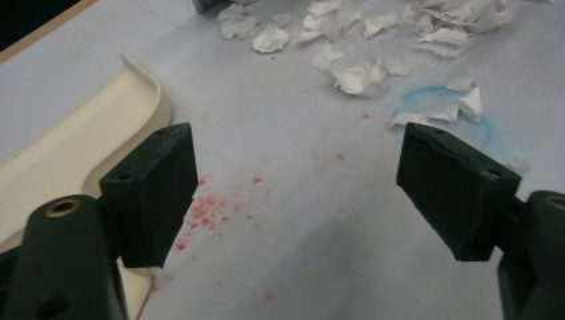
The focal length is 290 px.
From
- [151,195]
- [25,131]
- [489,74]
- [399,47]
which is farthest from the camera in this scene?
[25,131]

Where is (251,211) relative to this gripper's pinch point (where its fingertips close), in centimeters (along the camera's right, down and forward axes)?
(-2.1, 3.0, 3.8)

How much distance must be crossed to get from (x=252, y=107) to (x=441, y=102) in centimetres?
10.8

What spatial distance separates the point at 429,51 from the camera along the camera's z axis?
0.570ft

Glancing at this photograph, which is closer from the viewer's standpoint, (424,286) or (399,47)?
(424,286)

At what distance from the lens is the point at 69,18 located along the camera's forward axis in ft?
1.18

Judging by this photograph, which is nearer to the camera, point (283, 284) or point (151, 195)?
point (151, 195)

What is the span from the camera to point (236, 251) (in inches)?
5.39

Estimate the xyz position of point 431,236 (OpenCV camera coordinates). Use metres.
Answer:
(0.062, 0.032, 0.120)

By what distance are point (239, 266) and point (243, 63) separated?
0.467 ft

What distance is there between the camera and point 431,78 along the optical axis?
0.535 feet

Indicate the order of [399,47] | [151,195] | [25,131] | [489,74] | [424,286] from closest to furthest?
[151,195]
[424,286]
[489,74]
[399,47]
[25,131]

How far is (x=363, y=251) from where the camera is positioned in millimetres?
124

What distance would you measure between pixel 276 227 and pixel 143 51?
0.688ft

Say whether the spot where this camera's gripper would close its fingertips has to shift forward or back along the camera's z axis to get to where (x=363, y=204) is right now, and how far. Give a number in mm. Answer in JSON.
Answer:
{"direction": "forward", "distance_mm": 27}

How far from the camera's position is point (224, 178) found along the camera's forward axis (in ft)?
0.53

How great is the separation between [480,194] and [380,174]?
0.07 meters

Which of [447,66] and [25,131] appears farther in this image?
[25,131]

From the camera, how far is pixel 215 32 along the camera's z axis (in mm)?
241

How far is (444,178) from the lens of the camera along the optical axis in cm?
8.3

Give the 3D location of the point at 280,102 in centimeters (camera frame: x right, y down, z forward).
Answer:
(-0.1, -3.6, 18.1)

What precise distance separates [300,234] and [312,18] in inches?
6.47

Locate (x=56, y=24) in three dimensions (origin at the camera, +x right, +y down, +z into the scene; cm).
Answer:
(-29.2, -17.5, 37.0)

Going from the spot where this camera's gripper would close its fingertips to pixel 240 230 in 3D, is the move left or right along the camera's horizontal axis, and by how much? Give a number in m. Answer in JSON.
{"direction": "left", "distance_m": 0.025}

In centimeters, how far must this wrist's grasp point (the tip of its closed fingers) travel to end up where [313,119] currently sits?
6.4

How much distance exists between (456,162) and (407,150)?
0.02m

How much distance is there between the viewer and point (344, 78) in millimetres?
171
